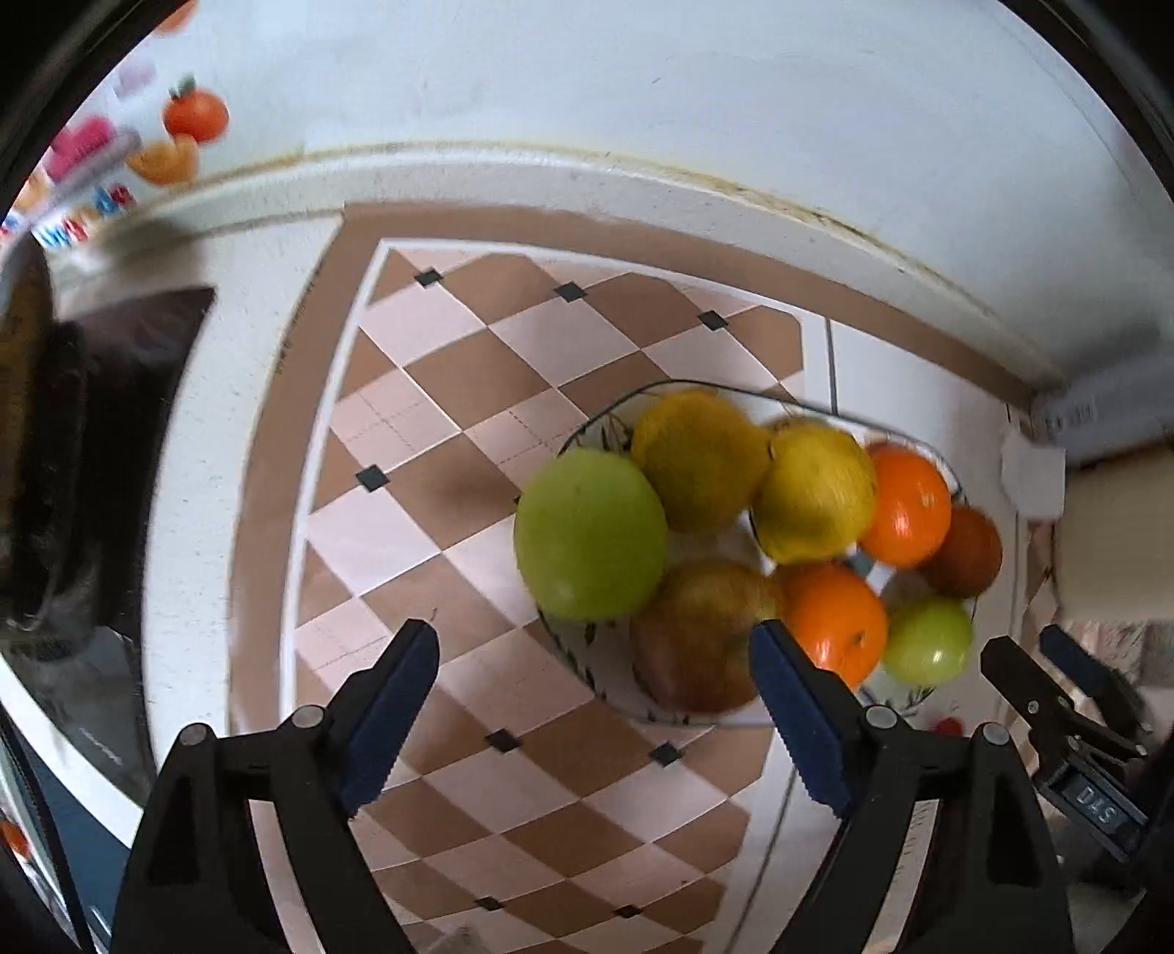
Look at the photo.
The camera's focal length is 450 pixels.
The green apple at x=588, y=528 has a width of 0.05m.
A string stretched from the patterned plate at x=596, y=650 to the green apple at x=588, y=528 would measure 0.07m.
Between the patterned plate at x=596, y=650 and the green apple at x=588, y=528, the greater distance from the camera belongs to the patterned plate.
